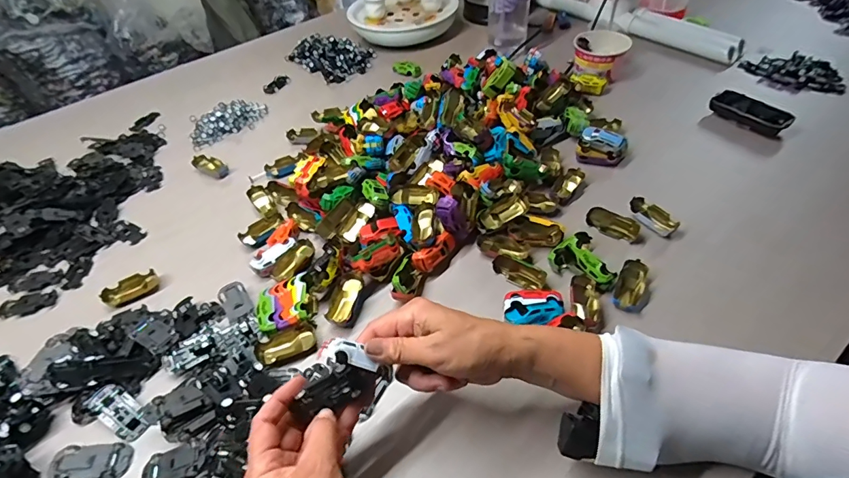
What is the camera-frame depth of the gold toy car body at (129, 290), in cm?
55.5
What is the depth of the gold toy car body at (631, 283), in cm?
48.8
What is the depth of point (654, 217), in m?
0.550
